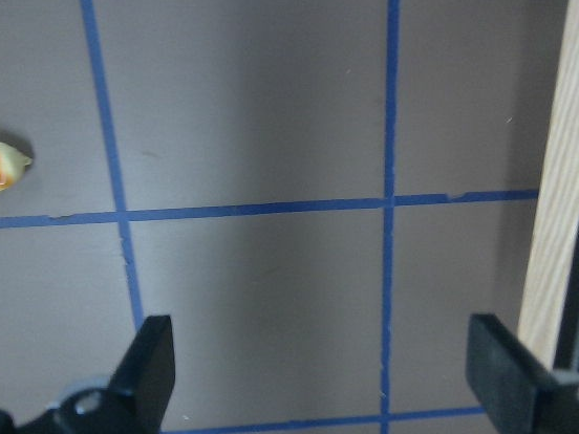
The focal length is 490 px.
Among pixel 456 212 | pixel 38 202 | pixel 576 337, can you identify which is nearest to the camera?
pixel 576 337

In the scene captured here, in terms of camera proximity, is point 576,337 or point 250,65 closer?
point 576,337

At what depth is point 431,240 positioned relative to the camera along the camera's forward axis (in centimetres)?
46.2

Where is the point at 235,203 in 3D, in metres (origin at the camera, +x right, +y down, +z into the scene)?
(-0.048, -0.012, 0.437)

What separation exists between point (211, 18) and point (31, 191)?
0.696 feet

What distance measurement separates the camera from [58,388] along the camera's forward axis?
0.486 m

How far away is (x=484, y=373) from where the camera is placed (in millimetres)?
133

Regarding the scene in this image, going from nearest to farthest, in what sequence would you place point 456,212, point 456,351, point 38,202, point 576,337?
point 576,337, point 38,202, point 456,212, point 456,351

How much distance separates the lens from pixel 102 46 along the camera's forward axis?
1.264ft

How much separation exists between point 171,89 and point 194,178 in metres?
0.077

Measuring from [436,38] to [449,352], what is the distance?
30.7 centimetres

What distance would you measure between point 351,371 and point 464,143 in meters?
0.251

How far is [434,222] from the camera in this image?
45.6 cm

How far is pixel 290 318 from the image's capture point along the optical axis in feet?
1.570

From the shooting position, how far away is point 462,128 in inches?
16.91

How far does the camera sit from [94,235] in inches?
17.18

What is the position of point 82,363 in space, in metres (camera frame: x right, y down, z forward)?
(-0.202, 0.143, 0.479)

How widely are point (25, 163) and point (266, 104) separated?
0.671ft

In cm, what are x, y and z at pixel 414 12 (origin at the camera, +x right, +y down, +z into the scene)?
(10.2, -16.6, 39.4)

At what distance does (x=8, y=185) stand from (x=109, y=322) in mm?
156

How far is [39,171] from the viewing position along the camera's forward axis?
414mm

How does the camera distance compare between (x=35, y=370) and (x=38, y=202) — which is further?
(x=35, y=370)

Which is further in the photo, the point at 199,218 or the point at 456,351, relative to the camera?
the point at 456,351
